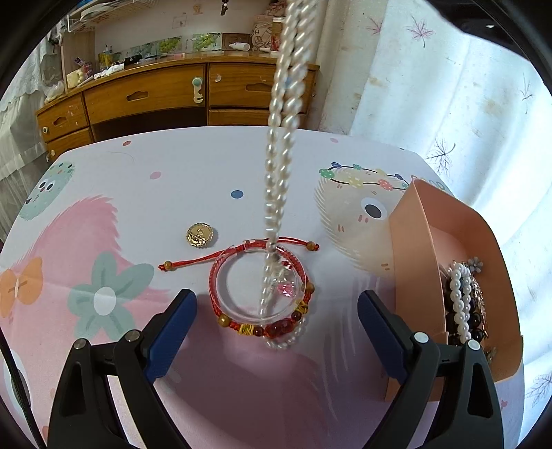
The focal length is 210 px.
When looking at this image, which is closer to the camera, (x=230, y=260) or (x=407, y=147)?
(x=230, y=260)

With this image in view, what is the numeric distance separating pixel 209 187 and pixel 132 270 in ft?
0.32

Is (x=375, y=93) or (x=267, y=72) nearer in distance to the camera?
(x=375, y=93)

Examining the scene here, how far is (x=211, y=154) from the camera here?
21.3 cm

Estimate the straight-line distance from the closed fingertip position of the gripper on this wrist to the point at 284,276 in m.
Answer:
0.01

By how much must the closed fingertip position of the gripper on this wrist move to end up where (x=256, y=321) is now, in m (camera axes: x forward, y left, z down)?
(-0.015, 0.010, 0.016)

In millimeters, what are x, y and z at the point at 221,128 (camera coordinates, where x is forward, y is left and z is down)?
(256, 72, -143)

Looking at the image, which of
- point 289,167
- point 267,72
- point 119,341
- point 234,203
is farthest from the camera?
point 267,72

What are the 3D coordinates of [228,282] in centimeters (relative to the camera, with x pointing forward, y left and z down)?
(12.9, 2.9, 3.0)

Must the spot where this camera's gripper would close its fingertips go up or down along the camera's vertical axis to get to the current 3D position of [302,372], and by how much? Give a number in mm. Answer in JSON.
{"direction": "down", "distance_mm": 42}

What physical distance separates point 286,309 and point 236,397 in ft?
0.20

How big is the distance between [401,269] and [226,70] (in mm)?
671

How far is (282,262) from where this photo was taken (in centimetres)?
14.0

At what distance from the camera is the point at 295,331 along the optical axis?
11.5cm

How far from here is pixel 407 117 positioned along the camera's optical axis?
0.32 meters

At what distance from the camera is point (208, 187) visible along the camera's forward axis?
0.18m

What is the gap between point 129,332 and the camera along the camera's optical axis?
6.6 centimetres

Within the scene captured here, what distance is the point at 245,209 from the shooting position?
6.64 inches

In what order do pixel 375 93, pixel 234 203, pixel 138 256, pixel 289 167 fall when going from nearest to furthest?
pixel 138 256, pixel 234 203, pixel 289 167, pixel 375 93

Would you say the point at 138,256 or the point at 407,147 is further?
the point at 407,147

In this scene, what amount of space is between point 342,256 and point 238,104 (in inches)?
25.17

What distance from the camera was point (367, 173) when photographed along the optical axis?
0.764 ft

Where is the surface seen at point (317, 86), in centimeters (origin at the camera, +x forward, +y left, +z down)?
(56.5, -14.1, -48.6)

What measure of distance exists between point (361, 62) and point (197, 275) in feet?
1.62

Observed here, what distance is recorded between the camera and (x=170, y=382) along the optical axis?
85 mm

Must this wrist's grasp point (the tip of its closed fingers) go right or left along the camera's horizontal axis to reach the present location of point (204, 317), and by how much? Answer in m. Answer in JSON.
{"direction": "left", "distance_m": 0.041}

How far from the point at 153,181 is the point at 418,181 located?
250 millimetres
